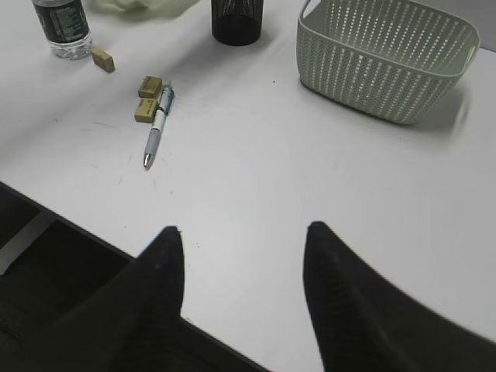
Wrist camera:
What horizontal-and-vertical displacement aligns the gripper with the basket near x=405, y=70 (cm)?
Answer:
18.0 centimetres to the right, 0.2 centimetres up.
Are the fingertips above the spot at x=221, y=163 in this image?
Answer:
No.
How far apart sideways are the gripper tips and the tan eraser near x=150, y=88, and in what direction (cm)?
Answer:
11.5 centimetres to the left.
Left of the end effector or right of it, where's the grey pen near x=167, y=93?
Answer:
Left.
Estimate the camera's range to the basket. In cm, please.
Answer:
41.8 centimetres.
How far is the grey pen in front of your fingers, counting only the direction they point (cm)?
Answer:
39.9 centimetres.
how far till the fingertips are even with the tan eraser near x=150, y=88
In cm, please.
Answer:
39.3 centimetres.
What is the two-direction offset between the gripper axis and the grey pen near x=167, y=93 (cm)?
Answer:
9.5 centimetres to the left, 3.9 centimetres down.
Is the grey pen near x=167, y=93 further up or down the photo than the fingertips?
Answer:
Up.
